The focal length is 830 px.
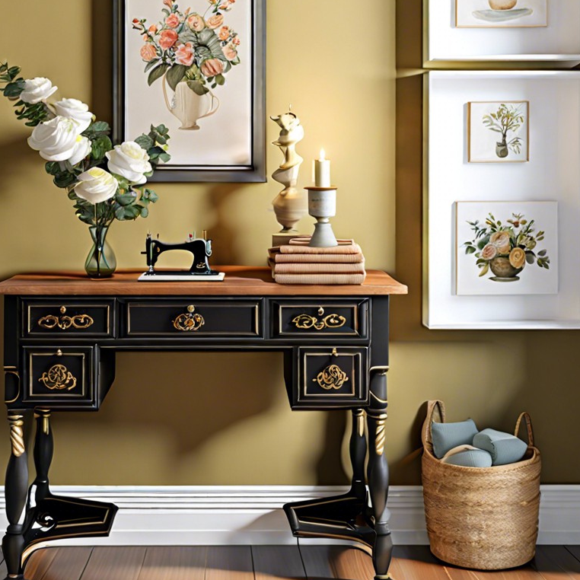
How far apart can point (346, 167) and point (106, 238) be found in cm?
86

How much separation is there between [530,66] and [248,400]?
4.97ft

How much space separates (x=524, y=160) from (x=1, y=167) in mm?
1796

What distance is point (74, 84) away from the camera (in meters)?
2.80

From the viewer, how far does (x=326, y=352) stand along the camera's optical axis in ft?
8.00

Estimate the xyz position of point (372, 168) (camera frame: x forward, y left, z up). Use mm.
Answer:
(2881, -286, 421)

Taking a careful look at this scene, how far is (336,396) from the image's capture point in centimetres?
245

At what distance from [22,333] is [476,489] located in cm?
147

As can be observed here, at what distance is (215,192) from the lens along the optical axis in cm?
285

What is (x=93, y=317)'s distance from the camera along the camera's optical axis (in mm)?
2405

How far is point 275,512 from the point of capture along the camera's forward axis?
2.90m

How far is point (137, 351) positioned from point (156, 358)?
0.41 m

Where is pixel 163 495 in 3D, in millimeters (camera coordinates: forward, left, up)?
(2885, 438, -707)

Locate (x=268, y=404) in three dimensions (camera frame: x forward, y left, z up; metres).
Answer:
(2.91, 0.08, -0.40)

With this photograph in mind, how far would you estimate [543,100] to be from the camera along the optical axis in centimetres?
285

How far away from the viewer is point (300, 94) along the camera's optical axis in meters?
2.85

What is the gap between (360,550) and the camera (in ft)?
9.31

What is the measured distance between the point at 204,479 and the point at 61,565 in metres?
0.54
